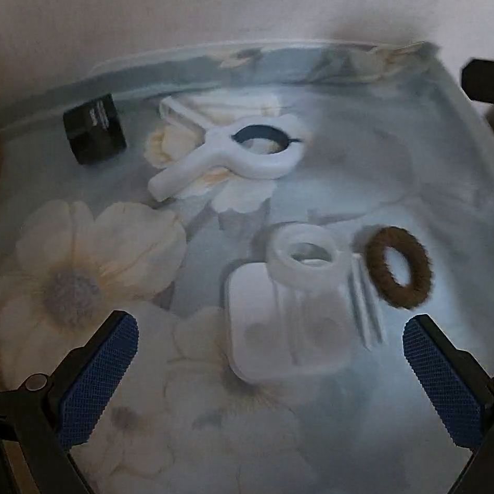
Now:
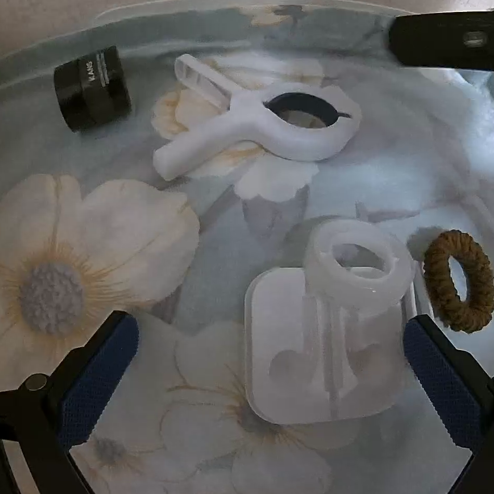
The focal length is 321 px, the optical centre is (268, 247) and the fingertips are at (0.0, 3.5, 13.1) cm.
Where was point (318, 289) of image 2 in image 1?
[279, 278]
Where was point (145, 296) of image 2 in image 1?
[148, 290]
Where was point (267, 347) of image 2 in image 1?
[243, 324]
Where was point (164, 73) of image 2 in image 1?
[151, 112]
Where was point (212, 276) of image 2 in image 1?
[198, 272]
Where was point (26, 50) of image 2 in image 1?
[35, 95]
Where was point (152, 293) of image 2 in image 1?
[153, 287]
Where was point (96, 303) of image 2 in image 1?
[110, 298]
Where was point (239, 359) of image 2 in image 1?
[222, 334]
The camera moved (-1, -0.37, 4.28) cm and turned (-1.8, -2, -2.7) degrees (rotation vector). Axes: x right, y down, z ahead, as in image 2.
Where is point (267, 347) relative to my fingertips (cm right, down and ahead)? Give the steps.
Same point in image 1: (243, 324)
Lens distortion: small
Corrected for the turn = (243, 324) rotated by (1.8, 2, 2.7) degrees = (251, 312)
Disparity in y = 312 - 347 = -35 px
Pixels from centre = 312 - 247 = 65 px
Depth = (focal length · move down - pixels from centre · move ahead) / disparity = (321 · (-0.37) - 65 · 4.28) / (-35) = (-118.77 - 278.2) / (-35) = -396.97 / (-35) = 11.3 cm
Right of the camera ≈ -0.1 cm
Down from the camera ≈ 3.7 cm
From the fingertips = (right, down, depth) - fingertips = (-0.1, 3.7, 11.3) - (0.0, 3.5, 13.1) = (-0.1, 0.2, -1.8) cm
Between the fingers? yes
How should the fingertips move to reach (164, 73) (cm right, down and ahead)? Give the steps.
Same point in image 1: (151, 112)
Lens distortion: too large to triangulate
Depth by eye ≈ 16.6 cm
Right of the camera ≈ -6.3 cm
Down from the camera ≈ -10.6 cm
From the fingertips = (right, down, depth) - fingertips = (-6.3, -10.6, 16.6) - (0.0, 3.5, 13.1) = (-6.3, -14.1, 3.5) cm
Between the fingers? no
